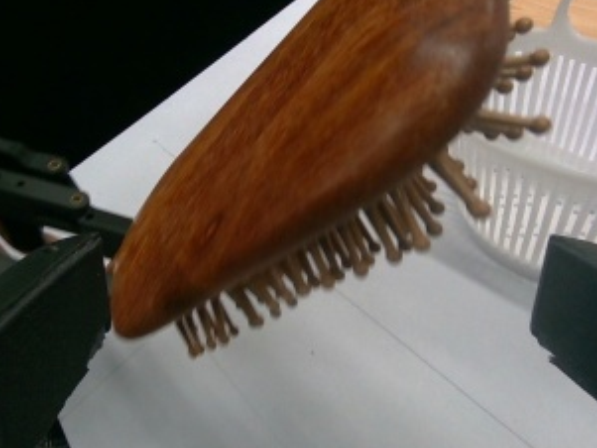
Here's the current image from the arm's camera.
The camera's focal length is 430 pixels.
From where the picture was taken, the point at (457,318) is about 0.266 m away.
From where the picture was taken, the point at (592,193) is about 0.194 m away.
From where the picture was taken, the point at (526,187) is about 0.216 m away.
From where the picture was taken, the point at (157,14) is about 1.140 m away.
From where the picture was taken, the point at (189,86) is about 0.501 m away.
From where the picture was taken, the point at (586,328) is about 0.081 m away.
